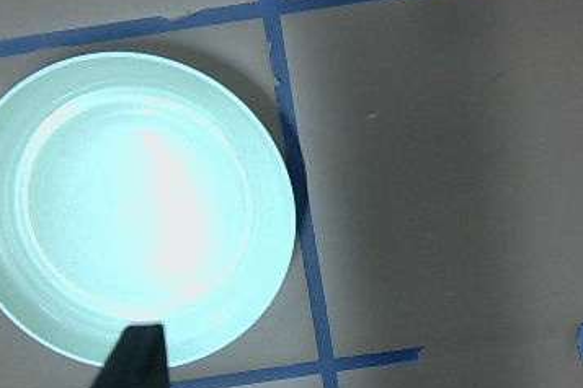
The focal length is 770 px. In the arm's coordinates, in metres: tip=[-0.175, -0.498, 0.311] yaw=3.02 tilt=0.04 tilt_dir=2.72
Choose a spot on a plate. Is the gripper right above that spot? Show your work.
Plate: pixel (128, 194)
Where the gripper would land: (353, 111)
Error right in the image ≈ -0.139 m
Error up in the image ≈ -0.049 m
Image right, in the arm's axes = (cos(yaw), sin(yaw)) = (cos(3.02), sin(3.02)) = (-0.993, 0.121)
Image up, in the arm's axes = (-sin(yaw), cos(yaw)) = (-0.121, -0.993)
Move = error right × image right + error up × image up = -0.139 × (-0.993, 0.121) + (-0.049) × (-0.121, -0.993) = (0.144, 0.032) m
Goal = tip + move = (-0.175, -0.498) + (0.144, 0.032) = (-0.031, -0.466) m
Length of the move = √(0.144² + 0.032²) = 0.148 m
Lined up (within 0.02 m)? 0.148 ≥ 0.02, so no
